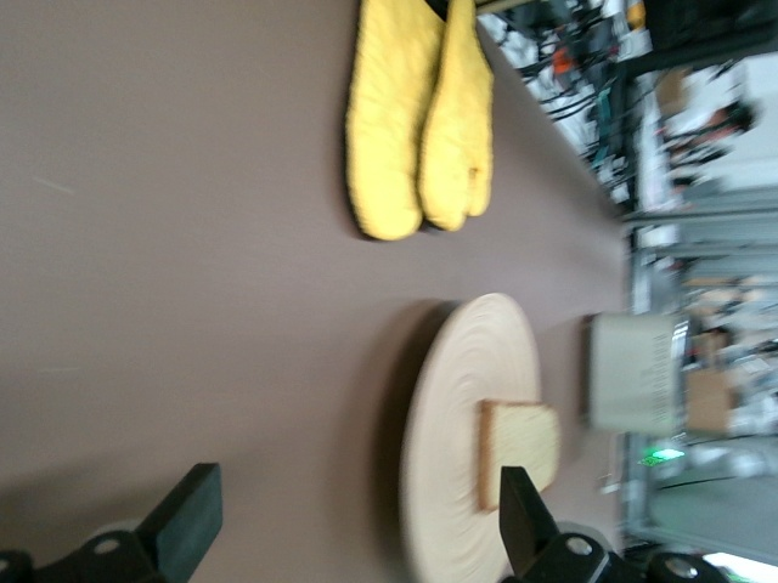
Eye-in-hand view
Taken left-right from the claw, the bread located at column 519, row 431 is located 15.1 centimeters right.
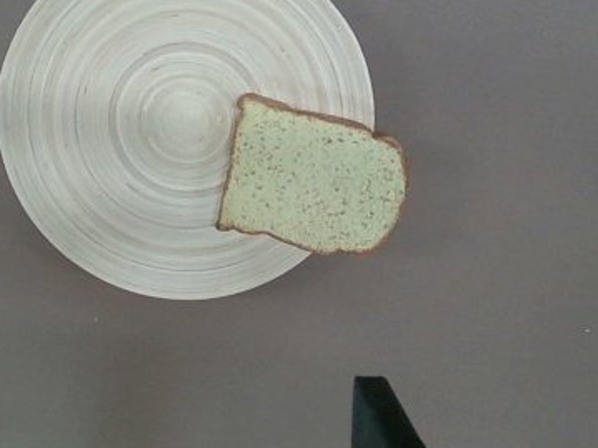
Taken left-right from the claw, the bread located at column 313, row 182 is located 9.5 centimeters right.
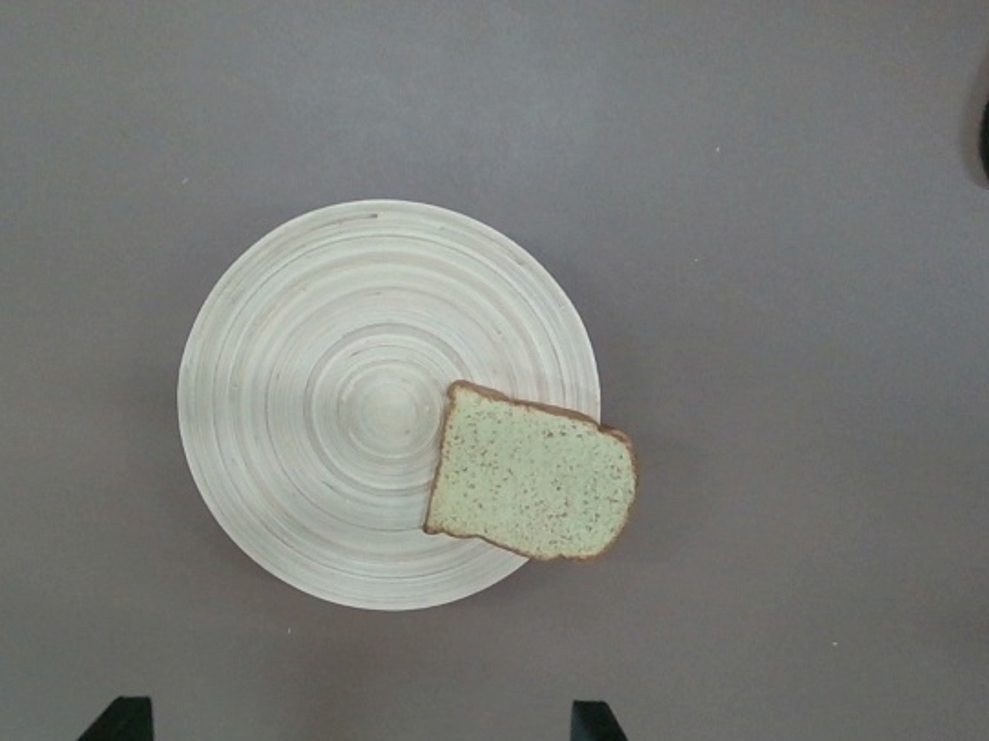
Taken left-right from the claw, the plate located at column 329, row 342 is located 5.0 centimeters left.
